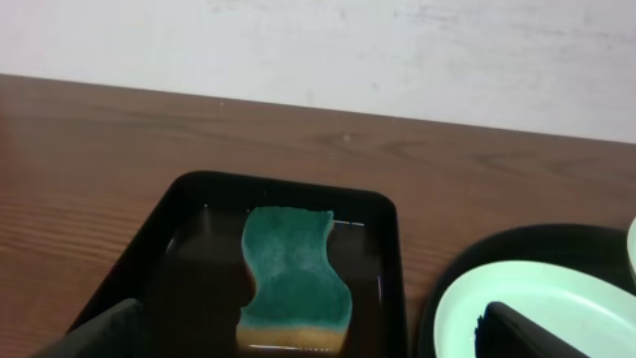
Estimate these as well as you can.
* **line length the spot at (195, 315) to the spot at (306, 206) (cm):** 13
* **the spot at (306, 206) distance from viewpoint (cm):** 37
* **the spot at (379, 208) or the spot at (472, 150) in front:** spot at (379, 208)
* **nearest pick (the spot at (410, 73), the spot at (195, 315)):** spot at (195, 315)
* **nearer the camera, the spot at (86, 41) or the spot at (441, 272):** spot at (441, 272)
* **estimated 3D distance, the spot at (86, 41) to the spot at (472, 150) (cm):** 56
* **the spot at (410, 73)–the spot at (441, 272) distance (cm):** 32
